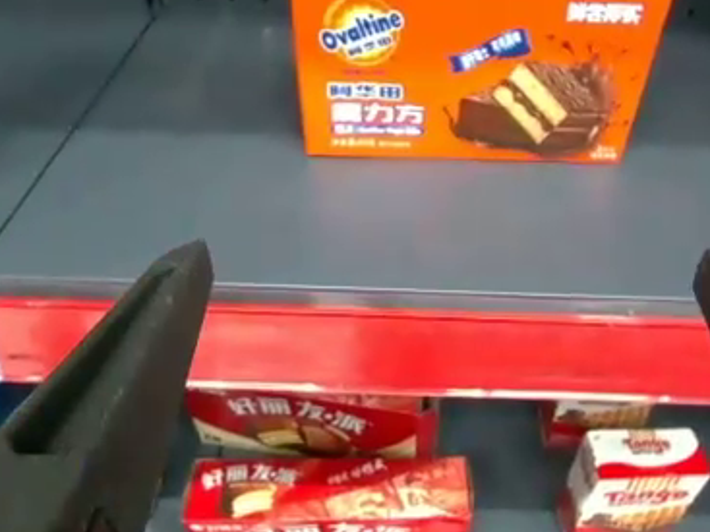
> Which is farther out, the surface at column 349, row 180 or the surface at column 335, row 308?
The surface at column 349, row 180
> Quick one: the surface at column 64, row 389 or the surface at column 223, row 488, which is farther out from the camera?
The surface at column 223, row 488
> How far from the camera would you say the surface at column 639, row 382 is in mm?
About 274 mm
> distance camera the surface at column 513, row 430
[mm]
About 650 mm
> Depth reading at the surface at column 66, row 529 in mm?
About 72 mm
